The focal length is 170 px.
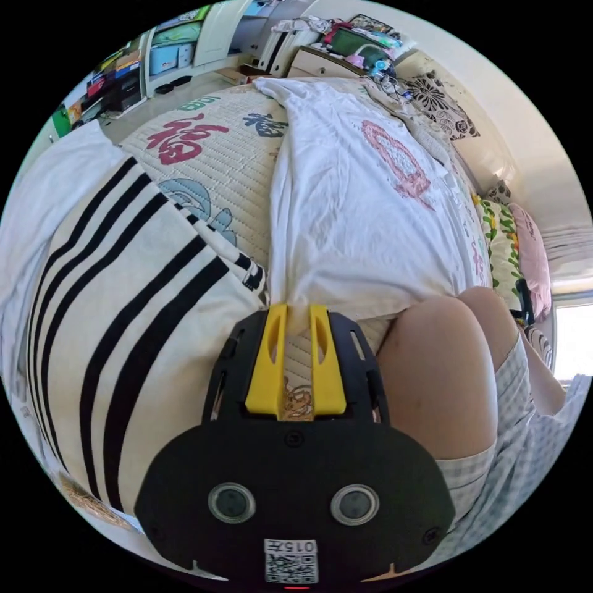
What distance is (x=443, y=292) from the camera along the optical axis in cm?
26.0

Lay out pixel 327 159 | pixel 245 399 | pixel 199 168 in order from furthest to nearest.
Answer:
pixel 327 159 > pixel 199 168 > pixel 245 399

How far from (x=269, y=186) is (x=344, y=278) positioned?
0.136 m

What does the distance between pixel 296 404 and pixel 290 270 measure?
0.141 meters

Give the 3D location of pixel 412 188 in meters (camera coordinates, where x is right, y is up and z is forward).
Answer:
(0.242, 0.242, 0.276)

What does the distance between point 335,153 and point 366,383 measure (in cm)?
29.1

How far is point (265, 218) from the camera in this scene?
0.168 metres

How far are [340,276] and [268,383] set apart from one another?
14.7 centimetres

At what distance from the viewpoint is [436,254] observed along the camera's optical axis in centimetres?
26.6

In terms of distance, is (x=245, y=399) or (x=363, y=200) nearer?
(x=245, y=399)

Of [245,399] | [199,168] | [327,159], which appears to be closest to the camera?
[245,399]

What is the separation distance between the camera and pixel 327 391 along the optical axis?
67 millimetres

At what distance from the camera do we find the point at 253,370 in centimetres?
7.5

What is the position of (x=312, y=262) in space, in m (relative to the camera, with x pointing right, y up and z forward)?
(0.014, 0.040, 0.175)

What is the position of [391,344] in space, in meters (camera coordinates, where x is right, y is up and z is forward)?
(0.120, -0.055, 0.202)

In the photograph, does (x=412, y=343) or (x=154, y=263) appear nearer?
(x=154, y=263)

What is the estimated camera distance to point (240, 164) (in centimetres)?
16.0

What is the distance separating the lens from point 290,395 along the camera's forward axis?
170mm

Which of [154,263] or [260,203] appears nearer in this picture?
[154,263]

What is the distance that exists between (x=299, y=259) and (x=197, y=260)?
9.9cm

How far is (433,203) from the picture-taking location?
0.992ft

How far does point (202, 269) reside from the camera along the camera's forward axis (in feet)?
0.325

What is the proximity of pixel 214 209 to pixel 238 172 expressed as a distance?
0.188 feet
